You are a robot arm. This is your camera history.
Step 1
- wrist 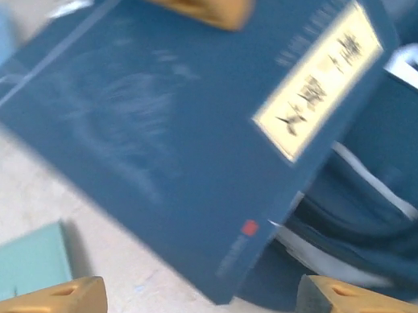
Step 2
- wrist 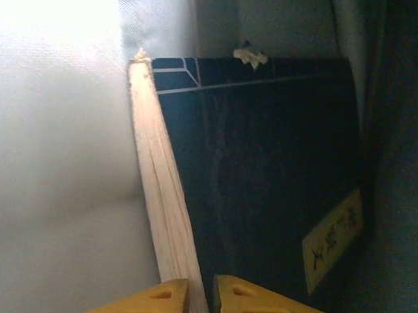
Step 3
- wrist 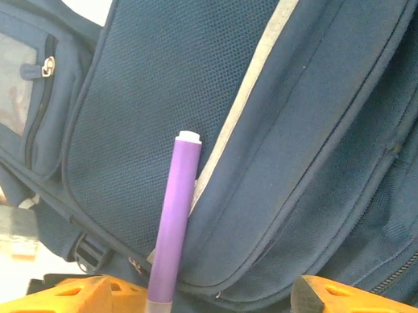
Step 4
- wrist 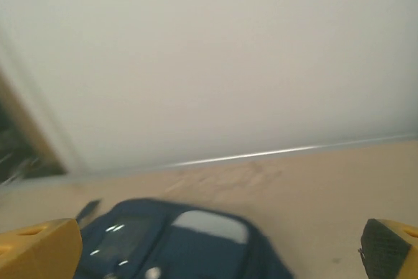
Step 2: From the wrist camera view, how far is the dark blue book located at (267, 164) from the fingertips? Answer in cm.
6.5 cm

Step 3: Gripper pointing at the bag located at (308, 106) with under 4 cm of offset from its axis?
No

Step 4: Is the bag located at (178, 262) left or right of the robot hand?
Left

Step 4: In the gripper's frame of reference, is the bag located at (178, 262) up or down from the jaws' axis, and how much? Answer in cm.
Down by 24.5 cm

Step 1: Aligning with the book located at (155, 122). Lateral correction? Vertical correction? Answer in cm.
Left by 2.0 cm / up by 3.3 cm

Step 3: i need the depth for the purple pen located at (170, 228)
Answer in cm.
18.2 cm

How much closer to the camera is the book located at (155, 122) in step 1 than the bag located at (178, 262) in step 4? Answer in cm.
23.6 cm

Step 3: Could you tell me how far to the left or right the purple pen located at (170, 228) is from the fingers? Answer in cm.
Left by 1.9 cm

